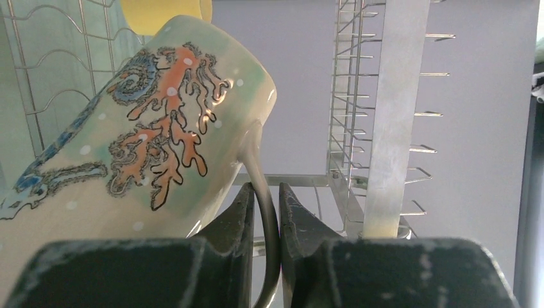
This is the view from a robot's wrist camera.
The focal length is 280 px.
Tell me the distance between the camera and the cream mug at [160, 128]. 120 mm.
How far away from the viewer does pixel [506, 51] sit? 739 mm.
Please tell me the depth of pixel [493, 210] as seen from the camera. 783 mm.
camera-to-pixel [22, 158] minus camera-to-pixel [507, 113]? -544 mm.
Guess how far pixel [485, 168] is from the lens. 774 mm.
